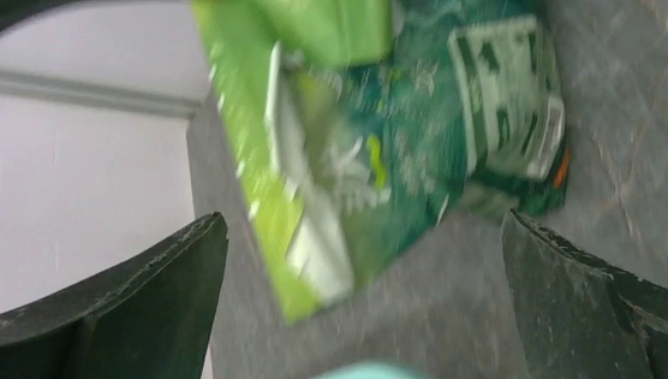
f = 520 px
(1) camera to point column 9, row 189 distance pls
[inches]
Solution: 26.6 inches.
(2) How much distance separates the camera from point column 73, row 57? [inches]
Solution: Its depth is about 28.2 inches.
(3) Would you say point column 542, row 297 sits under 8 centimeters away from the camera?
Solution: nope
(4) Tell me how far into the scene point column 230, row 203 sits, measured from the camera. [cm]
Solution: Roughly 66.8 centimeters.
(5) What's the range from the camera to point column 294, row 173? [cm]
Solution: About 20.9 centimeters.
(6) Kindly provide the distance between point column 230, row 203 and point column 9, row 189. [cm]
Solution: About 27.6 centimeters apart.
